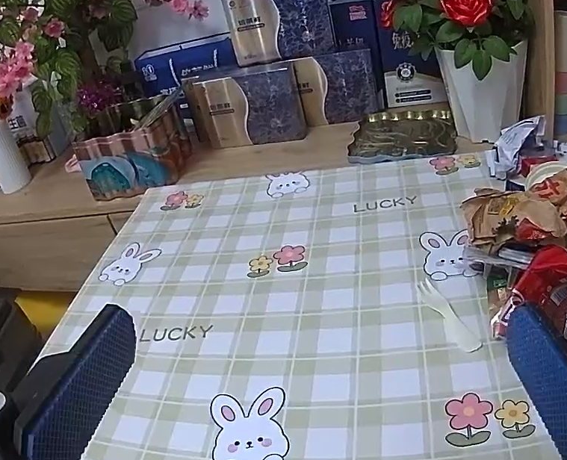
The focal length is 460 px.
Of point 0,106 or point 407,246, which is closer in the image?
point 407,246

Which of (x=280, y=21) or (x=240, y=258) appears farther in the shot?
(x=280, y=21)

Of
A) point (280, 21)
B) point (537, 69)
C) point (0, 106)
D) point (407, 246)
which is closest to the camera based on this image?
point (407, 246)

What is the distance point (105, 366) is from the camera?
0.098 metres

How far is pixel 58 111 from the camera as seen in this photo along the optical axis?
1.148m

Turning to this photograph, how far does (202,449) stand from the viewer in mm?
390

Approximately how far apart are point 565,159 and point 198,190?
63.4cm

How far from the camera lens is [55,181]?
111.0cm

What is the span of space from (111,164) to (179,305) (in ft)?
1.461

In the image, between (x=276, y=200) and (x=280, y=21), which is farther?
(x=280, y=21)

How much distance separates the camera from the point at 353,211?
0.656 meters

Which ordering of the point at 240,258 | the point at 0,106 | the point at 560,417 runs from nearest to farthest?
1. the point at 560,417
2. the point at 240,258
3. the point at 0,106

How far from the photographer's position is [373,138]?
2.935ft

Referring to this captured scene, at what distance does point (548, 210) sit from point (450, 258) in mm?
174

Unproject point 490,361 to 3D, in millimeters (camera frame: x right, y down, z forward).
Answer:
(194, 130, 396)

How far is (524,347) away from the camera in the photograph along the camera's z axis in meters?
0.100

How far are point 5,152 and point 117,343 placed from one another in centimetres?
121.7

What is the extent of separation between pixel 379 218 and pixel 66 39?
32.62 inches

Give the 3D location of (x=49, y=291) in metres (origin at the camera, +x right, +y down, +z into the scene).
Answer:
(-0.668, 0.191, 1.192)

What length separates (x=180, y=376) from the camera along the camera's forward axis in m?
0.469

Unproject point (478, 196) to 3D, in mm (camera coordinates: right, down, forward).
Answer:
(204, -32, 451)

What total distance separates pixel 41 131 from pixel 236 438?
3.393 feet

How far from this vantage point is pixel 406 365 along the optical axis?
42.2 cm
